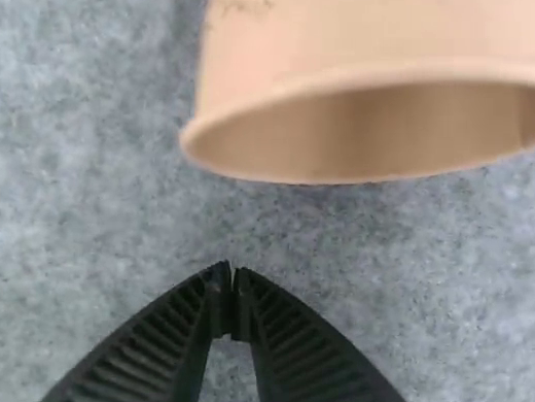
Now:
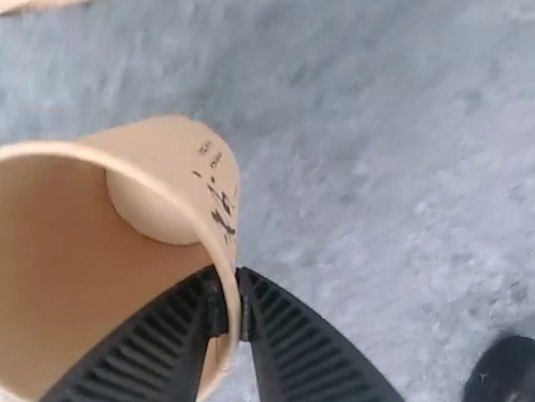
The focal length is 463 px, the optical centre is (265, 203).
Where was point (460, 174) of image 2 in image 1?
out of view
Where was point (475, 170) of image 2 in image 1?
out of view
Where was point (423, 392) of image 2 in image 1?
out of view
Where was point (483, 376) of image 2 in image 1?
out of view
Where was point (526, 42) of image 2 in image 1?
out of view
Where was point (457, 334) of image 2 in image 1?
out of view
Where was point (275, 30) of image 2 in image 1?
out of view
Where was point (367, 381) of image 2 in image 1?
on the gripper
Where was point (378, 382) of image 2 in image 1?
on the gripper
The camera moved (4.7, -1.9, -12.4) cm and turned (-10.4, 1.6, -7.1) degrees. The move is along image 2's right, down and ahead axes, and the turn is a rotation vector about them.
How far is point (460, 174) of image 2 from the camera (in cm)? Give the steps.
Match in image 1: out of view, so can't triangulate
Depth by eye: about 26.8 cm
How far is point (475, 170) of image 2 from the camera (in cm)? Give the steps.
Match in image 1: out of view, so can't triangulate
Depth by eye: about 26.9 cm
